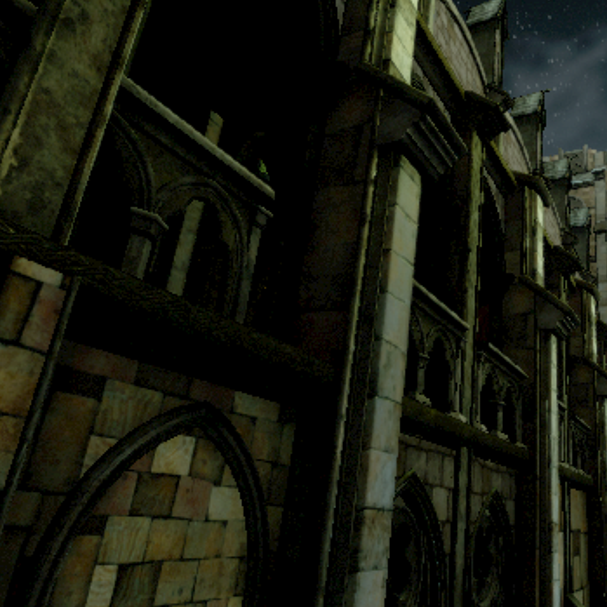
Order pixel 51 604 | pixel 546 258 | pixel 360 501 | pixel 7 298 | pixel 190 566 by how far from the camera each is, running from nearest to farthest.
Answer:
1. pixel 7 298
2. pixel 51 604
3. pixel 190 566
4. pixel 360 501
5. pixel 546 258

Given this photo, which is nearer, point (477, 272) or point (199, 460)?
point (199, 460)

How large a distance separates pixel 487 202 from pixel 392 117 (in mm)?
5543

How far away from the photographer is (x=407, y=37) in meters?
6.31

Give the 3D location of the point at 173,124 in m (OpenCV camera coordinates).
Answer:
(-0.83, -1.19, 3.83)

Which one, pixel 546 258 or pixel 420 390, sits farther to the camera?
pixel 546 258

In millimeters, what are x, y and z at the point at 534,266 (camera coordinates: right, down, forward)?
(4551, -716, 10301)

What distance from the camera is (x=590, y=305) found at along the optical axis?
49.4 ft

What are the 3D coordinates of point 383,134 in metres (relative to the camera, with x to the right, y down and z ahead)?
(0.81, -1.64, 5.30)

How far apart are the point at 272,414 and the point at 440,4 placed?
54.2ft

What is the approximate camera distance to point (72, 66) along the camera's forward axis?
3.25 meters

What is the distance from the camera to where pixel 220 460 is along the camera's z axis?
13.1ft

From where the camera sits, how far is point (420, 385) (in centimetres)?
631

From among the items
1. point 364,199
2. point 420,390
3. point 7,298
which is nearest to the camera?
point 7,298

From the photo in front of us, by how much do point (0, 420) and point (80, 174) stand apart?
1.33 meters

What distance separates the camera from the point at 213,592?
3857 millimetres

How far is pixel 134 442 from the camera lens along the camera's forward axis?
341 centimetres

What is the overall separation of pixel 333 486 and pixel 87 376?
2.04 metres

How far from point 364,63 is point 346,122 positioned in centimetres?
66

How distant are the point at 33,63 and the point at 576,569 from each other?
13680 mm

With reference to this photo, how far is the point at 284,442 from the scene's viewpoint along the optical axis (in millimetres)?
4518

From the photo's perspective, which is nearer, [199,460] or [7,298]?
[7,298]

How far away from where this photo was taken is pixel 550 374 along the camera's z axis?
373 inches
